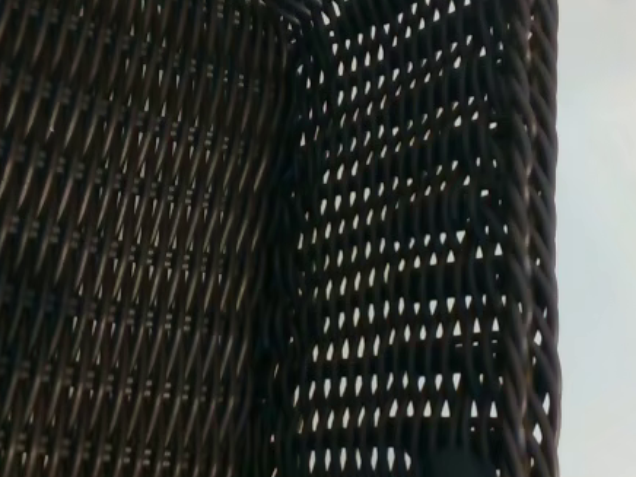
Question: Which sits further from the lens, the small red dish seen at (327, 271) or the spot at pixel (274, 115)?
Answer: Not visible

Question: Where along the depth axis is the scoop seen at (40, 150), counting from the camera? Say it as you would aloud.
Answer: No scoop in view

